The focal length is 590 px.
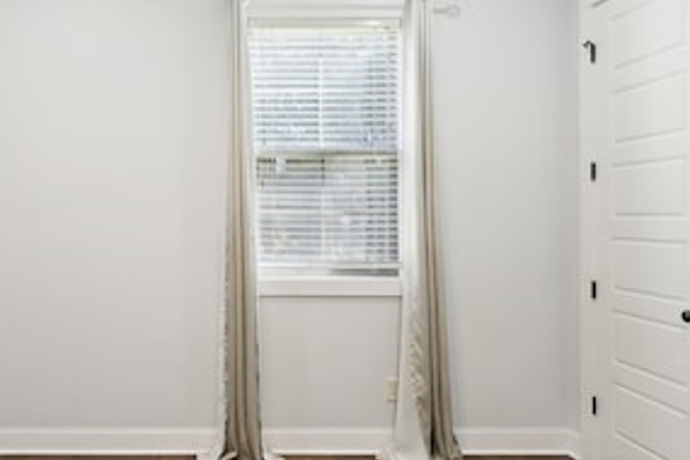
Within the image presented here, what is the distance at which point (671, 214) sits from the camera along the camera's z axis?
2.81 meters

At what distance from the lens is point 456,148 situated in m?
3.32

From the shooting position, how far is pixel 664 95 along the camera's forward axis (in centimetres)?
285

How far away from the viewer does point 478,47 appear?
335 cm

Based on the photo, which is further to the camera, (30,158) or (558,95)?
(558,95)

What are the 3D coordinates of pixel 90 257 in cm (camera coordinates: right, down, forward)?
(-134, 15, 283)

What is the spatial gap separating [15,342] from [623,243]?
117 inches

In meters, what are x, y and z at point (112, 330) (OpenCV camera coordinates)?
(-1.23, 0.53, 2.87)

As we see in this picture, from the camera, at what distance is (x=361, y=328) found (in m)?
3.21

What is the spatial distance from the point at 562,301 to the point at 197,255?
193cm

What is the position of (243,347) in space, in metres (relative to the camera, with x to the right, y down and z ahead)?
(-0.53, 0.59, 2.89)

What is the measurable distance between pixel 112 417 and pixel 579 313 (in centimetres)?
243

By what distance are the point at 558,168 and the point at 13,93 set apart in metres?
2.86

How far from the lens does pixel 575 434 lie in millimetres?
3426

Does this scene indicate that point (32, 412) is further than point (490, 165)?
No

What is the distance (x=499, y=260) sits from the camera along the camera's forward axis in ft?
11.1

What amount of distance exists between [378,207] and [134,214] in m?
1.31

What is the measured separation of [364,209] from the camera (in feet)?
10.8

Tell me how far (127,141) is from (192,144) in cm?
34

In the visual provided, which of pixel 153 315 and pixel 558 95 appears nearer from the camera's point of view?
pixel 153 315

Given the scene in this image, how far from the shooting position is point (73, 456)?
277cm
